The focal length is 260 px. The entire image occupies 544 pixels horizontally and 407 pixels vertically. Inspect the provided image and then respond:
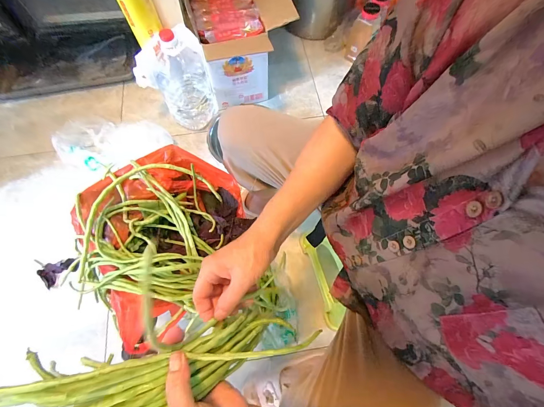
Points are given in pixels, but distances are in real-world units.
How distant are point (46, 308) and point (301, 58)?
4.226 ft

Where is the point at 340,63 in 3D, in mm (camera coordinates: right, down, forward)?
(294, -601, 1135)

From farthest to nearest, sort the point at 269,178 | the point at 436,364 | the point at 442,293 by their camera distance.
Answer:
1. the point at 269,178
2. the point at 436,364
3. the point at 442,293

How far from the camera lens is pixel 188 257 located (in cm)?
52.1

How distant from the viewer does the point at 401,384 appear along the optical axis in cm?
33.2

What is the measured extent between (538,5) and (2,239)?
1357 millimetres

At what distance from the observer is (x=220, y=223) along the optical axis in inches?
22.36

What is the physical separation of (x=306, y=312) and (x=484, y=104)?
0.715 metres

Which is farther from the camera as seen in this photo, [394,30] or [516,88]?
[394,30]

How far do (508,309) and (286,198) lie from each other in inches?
8.96

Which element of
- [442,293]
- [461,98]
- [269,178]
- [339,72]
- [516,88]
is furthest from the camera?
[339,72]

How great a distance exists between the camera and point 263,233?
0.320m

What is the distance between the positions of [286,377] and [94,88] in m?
1.262

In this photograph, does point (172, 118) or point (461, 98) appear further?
point (172, 118)

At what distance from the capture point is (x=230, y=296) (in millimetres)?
310

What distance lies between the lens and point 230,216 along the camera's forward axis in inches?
22.78

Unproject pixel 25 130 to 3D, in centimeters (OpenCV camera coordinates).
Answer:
(-96.0, -28.5, 103.2)

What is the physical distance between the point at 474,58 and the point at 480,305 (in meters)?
0.180

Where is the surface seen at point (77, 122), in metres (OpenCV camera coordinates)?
(-0.681, -0.285, 0.930)

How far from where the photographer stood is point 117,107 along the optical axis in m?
1.016

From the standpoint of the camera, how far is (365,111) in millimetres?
301

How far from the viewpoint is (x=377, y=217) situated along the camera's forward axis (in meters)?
0.284

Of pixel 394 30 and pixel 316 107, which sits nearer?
pixel 394 30
